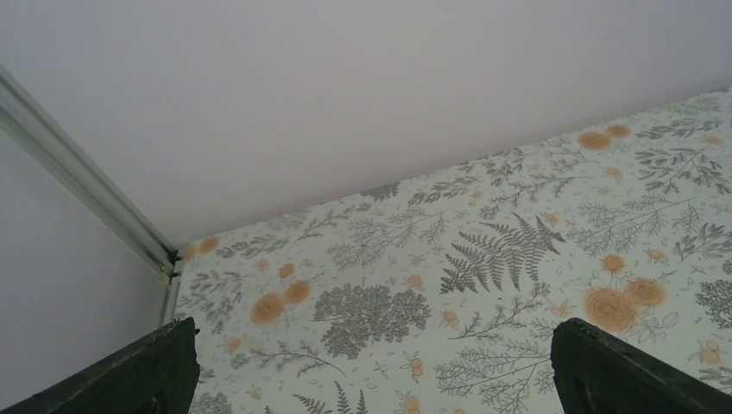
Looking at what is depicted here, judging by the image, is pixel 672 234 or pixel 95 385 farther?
pixel 672 234

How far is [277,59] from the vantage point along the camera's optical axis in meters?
0.412

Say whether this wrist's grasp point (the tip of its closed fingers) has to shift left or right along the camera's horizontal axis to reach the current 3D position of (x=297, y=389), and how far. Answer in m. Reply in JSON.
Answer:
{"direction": "left", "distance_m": 0.072}

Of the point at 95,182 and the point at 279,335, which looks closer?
the point at 279,335

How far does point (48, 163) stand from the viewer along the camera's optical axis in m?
0.407

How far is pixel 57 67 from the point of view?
1.233ft

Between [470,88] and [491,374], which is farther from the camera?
[470,88]

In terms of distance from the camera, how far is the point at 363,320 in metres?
0.407

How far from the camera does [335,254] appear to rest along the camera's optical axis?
1.571 ft

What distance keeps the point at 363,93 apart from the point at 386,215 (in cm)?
16.1

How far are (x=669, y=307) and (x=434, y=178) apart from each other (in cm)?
30.0

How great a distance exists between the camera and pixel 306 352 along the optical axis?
1.295ft

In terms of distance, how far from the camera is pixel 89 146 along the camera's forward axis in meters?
0.438

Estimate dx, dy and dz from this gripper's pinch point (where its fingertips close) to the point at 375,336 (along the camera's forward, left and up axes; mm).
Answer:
(297, -6, -103)

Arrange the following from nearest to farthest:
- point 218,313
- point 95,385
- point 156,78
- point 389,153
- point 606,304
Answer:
point 95,385 → point 606,304 → point 156,78 → point 218,313 → point 389,153

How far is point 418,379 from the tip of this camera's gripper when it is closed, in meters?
0.292

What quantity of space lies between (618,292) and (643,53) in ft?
1.099

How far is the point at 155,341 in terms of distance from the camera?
0.078 metres

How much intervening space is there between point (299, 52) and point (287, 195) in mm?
207

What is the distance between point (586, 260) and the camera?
1.317ft

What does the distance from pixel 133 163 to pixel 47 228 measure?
0.117 m

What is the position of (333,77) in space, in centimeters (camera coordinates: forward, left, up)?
(43.7, 4.0, 15.1)

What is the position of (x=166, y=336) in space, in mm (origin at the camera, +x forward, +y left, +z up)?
(81, 44, -29)

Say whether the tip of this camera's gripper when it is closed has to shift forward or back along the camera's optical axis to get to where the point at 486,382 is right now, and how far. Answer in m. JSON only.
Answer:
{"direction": "forward", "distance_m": 0.244}

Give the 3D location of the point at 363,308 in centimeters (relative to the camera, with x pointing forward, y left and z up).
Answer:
(41.7, 0.4, -11.4)

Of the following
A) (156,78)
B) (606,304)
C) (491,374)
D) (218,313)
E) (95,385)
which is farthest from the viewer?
(218,313)

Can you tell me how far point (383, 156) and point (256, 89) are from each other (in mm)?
191
